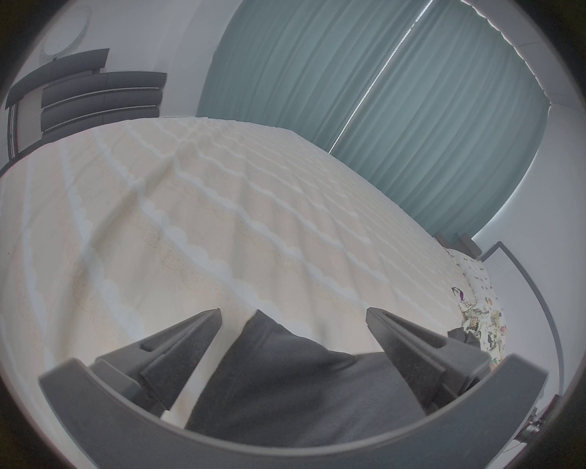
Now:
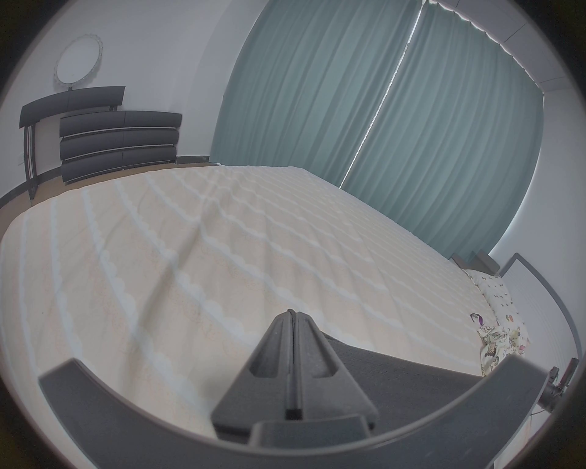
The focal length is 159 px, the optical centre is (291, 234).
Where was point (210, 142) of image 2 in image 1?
[197, 102]
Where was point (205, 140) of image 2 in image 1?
[190, 101]
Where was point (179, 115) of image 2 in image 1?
[164, 75]
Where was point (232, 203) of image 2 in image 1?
[211, 146]
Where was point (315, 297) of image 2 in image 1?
[293, 236]
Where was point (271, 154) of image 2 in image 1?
[259, 116]
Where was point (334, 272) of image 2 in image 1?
[316, 217]
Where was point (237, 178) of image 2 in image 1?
[219, 128]
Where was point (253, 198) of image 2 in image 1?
[234, 145]
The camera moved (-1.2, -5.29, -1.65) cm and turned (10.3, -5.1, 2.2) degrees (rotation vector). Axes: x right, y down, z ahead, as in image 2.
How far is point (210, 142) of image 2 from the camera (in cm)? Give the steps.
In image 1: (197, 102)
Lens distortion: too large to triangulate
Depth by eye ≈ 160.9 cm
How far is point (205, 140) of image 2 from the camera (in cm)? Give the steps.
In image 1: (190, 101)
Lens distortion: too large to triangulate
Depth by eye ≈ 154.0 cm
